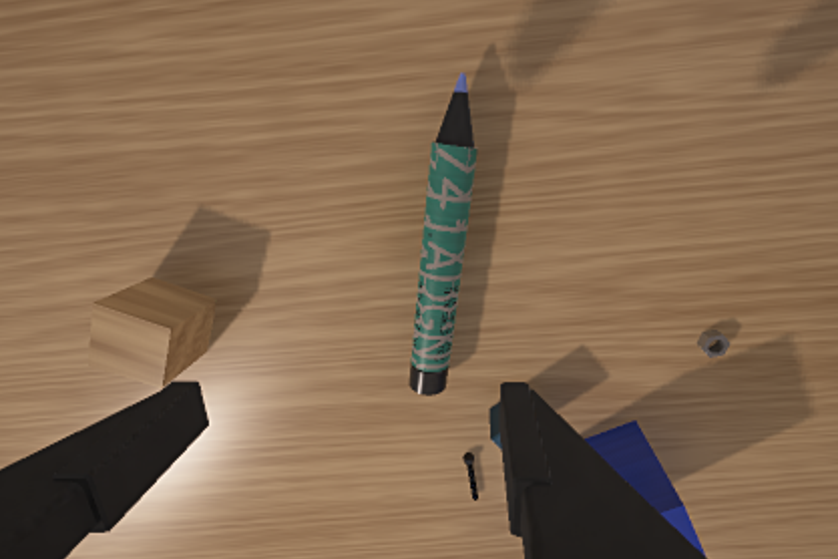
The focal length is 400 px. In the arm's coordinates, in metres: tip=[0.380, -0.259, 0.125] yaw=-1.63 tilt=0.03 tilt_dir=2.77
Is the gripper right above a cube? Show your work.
Cube: pixel (149, 330)
Going straight down, the gripper lands at: (402, 292)
Gap right in the picture ≈ -0.085 m
Gap up in the picture ≈ -0.004 m
Picture right, in the arm's axes = (cos(yaw), sin(yaw)) = (cos(-1.63), sin(-1.63)) = (-0.059, -0.998)
Picture up, in the arm's axes = (-sin(yaw), cos(yaw)) = (0.998, -0.059)
Move = gap right × picture right + gap up × picture up = -0.085 × (-0.059, -0.998) + (-0.004) × (0.998, -0.059) = (0.001, 0.085) m
Goal = tip + move = (0.380, -0.259) + (0.001, 0.085) = (0.381, -0.174) m
Distance to move = √(0.001² + 0.085²) = 0.085 m
Lined up (within 0.02 m)? 0.085 ≥ 0.02, so no
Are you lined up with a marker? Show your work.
Marker: pixel (443, 244)
Going straight down, the gripper lands at: (402, 292)
Gap right in the picture ≈ 0.019 m
Gap up in the picture ≈ 0.024 m
Picture right, in the arm's axes = (cos(yaw), sin(yaw)) = (cos(-1.63), sin(-1.63)) = (-0.059, -0.998)
Picture up, in the arm's axes = (-sin(yaw), cos(yaw)) = (0.998, -0.059)
Move = gap right × picture right + gap up × picture up = 0.019 × (-0.059, -0.998) + 0.024 × (0.998, -0.059) = (0.023, -0.020) m
Goal = tip + move = (0.380, -0.259) + (0.023, -0.020) = (0.403, -0.279) m
Distance to move = √(0.023² + (-0.020)²) = 0.030 m
Lined up (within 0.02 m)? 0.030 ≥ 0.02, so no
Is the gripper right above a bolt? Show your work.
Bolt: pixel (471, 473)
Going straight down, the gripper lands at: (402, 292)
Gap right in the picture ≈ 0.028 m
Gap up in the picture ≈ -0.090 m
Picture right, in the arm's axes = (cos(yaw), sin(yaw)) = (cos(-1.63), sin(-1.63)) = (-0.059, -0.998)
Picture up, in the arm's axes = (-sin(yaw), cos(yaw)) = (0.998, -0.059)
Move = gap right × picture right + gap up × picture up = 0.028 × (-0.059, -0.998) + (-0.090) × (0.998, -0.059) = (-0.091, -0.023) m
Goal = tip + move = (0.380, -0.259) + (-0.091, -0.023) = (0.289, -0.282) m
Distance to move = √((-0.091)² + (-0.023)²) = 0.094 m
Lined up (within 0.02 m)? 0.094 ≥ 0.02, so no
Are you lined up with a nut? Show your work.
Nut: pixel (716, 346)
Going straight down, the gripper lands at: (402, 292)
Gap right in the picture ≈ 0.130 m
Gap up in the picture ≈ -0.023 m
Picture right, in the arm's axes = (cos(yaw), sin(yaw)) = (cos(-1.63), sin(-1.63)) = (-0.059, -0.998)
Picture up, in the arm's axes = (-sin(yaw), cos(yaw)) = (0.998, -0.059)
Move = gap right × picture right + gap up × picture up = 0.130 × (-0.059, -0.998) + (-0.023) × (0.998, -0.059) = (-0.031, -0.128) m
Goal = tip + move = (0.380, -0.259) + (-0.031, -0.128) = (0.349, -0.387) m
Distance to move = √((-0.031)² + (-0.128)²) = 0.132 m
Lined up (within 0.02 m)? 0.132 ≥ 0.02, so no
